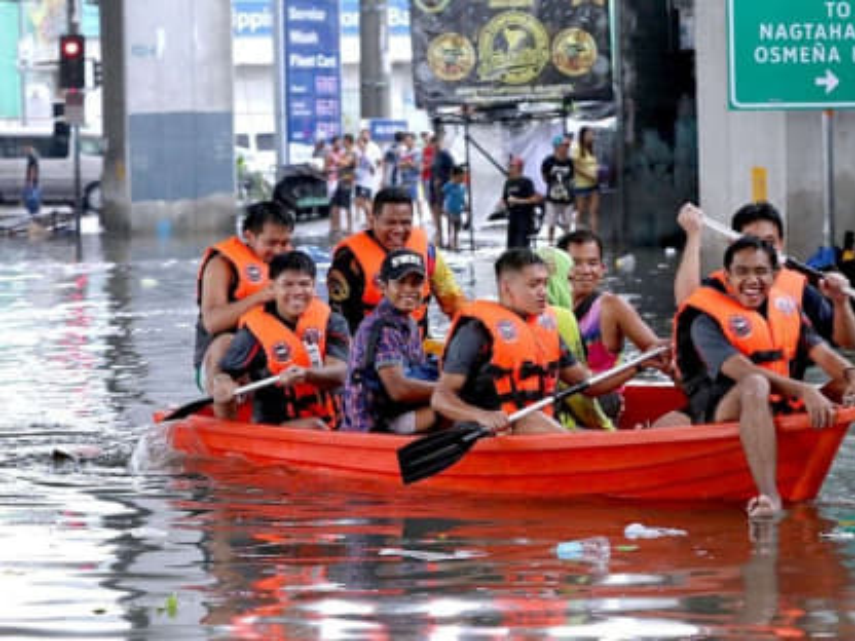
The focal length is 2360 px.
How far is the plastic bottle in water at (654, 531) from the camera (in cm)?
942.2
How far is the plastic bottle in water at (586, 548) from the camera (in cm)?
896.9
